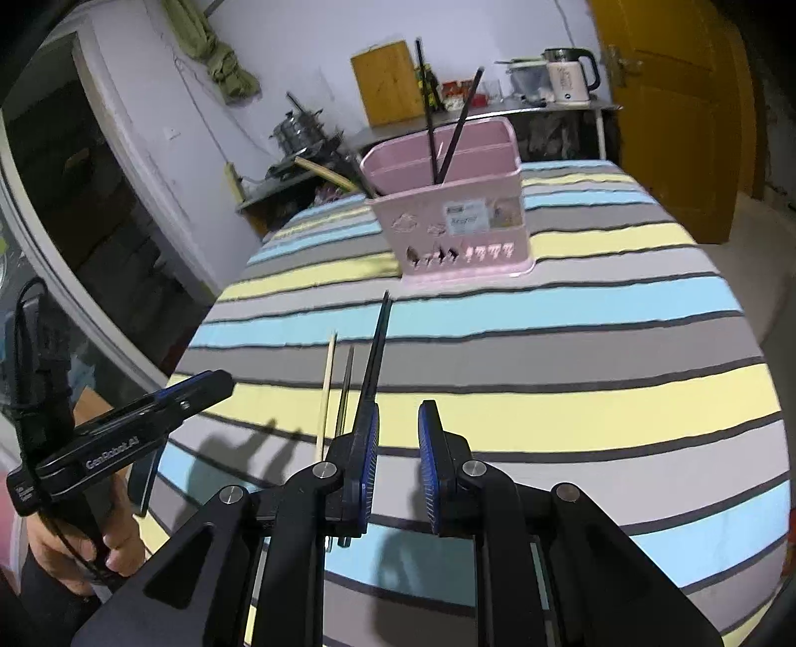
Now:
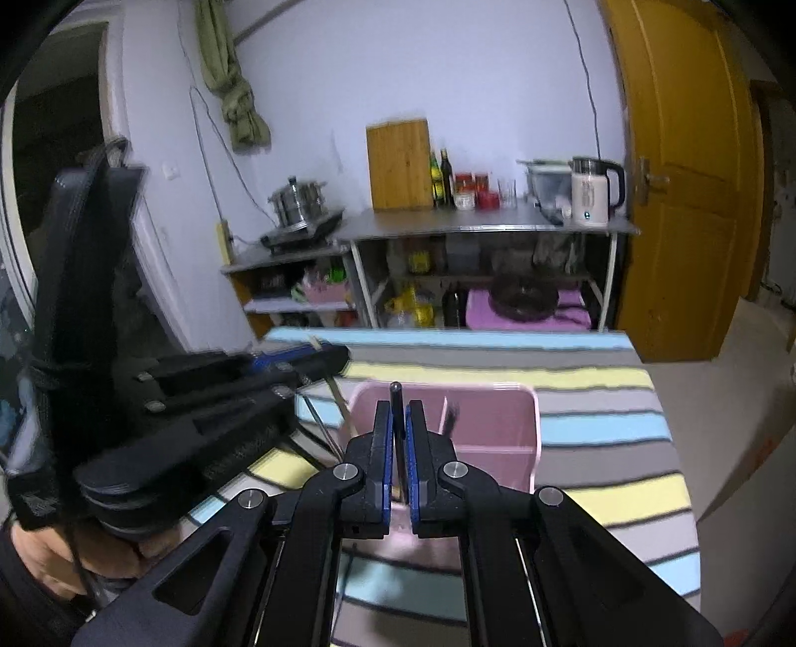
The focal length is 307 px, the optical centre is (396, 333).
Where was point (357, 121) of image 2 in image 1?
[340, 55]
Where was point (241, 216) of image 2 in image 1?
[246, 158]
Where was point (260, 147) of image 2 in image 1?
[252, 96]
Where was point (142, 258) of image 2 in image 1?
[157, 213]
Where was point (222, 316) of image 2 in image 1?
[242, 250]
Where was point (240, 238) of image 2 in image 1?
[248, 178]
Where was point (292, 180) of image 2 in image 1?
[290, 114]
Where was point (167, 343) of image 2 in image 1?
[191, 304]
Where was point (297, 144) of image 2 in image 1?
[287, 85]
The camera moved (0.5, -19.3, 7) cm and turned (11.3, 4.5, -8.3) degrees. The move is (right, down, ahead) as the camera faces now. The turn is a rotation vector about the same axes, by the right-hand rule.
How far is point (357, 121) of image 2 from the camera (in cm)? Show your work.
Match in image 1: (340, 55)
Lens distortion: too large to triangulate
Depth by eye ≈ 123.7 cm
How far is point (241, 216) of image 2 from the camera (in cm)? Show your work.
Match in image 1: (246, 158)
Lens distortion: too large to triangulate
Depth by eye ≈ 141.9 cm
